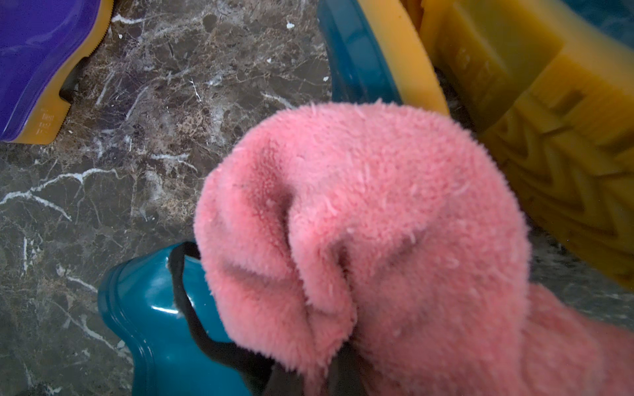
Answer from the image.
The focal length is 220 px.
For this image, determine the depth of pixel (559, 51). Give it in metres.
It's 0.075 metres away.
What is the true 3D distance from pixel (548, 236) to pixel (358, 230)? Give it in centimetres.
Just about 14.1 centimetres.
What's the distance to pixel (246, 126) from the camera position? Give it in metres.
I'd estimate 0.193 metres.
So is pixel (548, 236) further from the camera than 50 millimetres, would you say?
Yep
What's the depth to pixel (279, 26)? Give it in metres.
Somewhere near 0.189 metres.
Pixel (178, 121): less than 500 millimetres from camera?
Yep
